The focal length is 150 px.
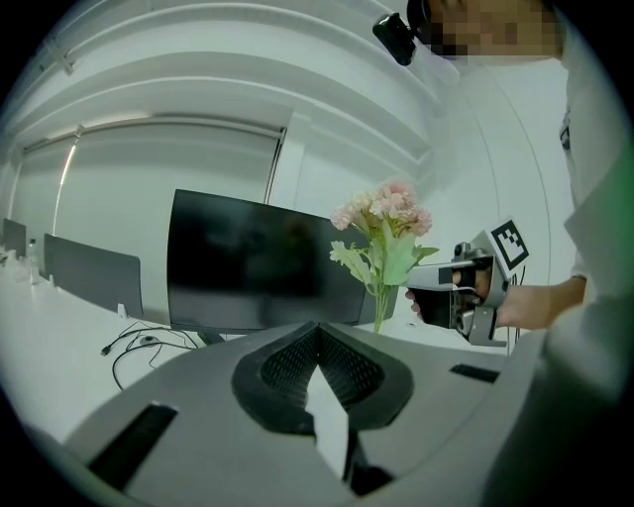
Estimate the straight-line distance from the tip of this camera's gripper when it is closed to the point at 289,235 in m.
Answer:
0.299

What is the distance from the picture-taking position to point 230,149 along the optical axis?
635mm

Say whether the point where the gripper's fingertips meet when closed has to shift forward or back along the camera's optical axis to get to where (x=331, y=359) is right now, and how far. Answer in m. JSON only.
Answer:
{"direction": "back", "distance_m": 0.022}

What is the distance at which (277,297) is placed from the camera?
0.392 meters

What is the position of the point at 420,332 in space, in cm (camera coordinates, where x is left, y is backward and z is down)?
(-55.4, -65.1, 42.9)

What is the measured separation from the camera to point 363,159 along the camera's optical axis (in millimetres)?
741

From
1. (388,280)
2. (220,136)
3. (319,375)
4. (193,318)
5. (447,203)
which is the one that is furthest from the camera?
(447,203)

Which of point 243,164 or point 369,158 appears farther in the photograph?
point 369,158

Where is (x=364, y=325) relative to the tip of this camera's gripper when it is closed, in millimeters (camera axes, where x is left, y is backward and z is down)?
(-237, -603, 327)

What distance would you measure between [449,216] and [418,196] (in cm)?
27.8

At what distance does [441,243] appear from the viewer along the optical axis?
808mm

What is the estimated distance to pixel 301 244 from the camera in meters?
0.398

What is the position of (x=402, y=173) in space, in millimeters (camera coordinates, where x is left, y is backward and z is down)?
(-586, -873, -539)

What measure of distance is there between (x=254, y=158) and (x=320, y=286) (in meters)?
0.736

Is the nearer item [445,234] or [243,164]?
[243,164]

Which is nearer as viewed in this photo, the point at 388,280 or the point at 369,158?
the point at 388,280

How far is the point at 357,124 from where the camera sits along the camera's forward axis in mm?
717

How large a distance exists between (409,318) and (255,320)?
0.919 metres

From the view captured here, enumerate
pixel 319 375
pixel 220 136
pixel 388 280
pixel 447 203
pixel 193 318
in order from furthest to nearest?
1. pixel 447 203
2. pixel 220 136
3. pixel 319 375
4. pixel 193 318
5. pixel 388 280

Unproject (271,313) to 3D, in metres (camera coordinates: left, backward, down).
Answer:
(0.125, -0.391, 0.171)

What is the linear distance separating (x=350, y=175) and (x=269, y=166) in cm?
42.9

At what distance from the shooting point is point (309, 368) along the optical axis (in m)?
0.092

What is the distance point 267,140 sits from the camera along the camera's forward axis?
2.313ft

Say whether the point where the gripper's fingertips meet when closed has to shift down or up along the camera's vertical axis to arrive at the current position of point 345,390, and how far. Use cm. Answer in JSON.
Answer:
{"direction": "down", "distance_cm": 3.2}

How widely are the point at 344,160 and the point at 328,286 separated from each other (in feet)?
2.095

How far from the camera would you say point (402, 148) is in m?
0.873

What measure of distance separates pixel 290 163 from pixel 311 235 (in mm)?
392
